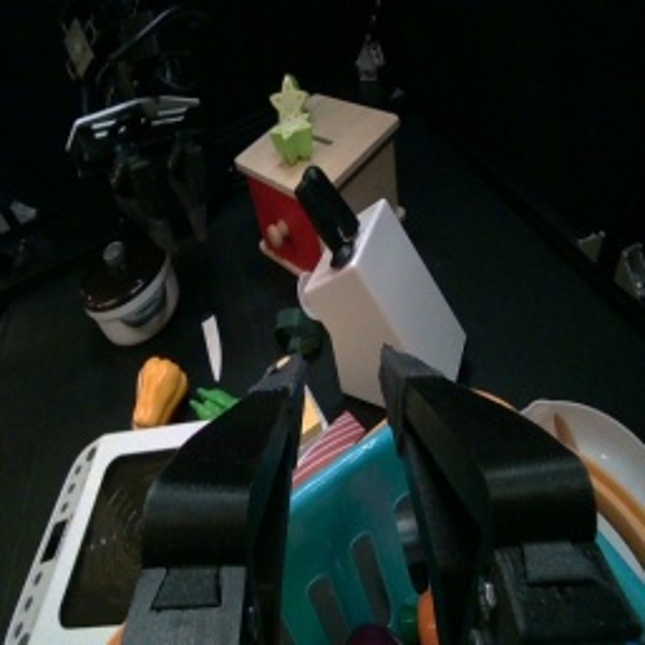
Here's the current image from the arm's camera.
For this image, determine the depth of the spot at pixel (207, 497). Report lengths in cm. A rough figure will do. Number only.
7
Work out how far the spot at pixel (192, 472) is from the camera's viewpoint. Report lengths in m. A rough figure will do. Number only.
0.08
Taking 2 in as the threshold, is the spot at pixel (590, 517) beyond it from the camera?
Yes
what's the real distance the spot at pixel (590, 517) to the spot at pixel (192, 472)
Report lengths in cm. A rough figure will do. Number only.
7
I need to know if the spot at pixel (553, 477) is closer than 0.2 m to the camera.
Yes
